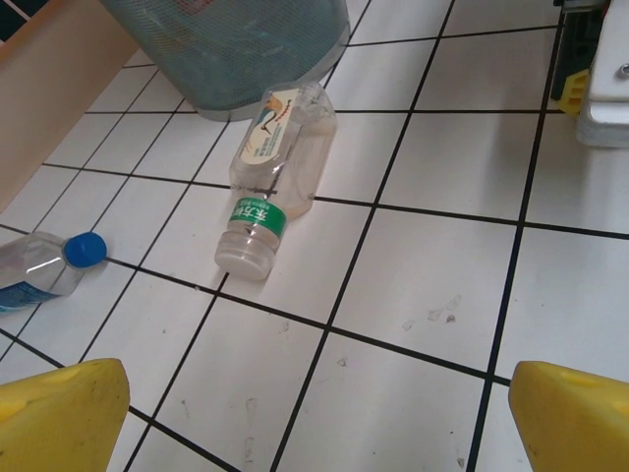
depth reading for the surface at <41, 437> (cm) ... 7
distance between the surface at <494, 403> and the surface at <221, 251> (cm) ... 19
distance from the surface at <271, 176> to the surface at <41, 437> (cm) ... 23
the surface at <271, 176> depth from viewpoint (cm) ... 28
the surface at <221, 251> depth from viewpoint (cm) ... 27
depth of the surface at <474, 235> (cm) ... 25
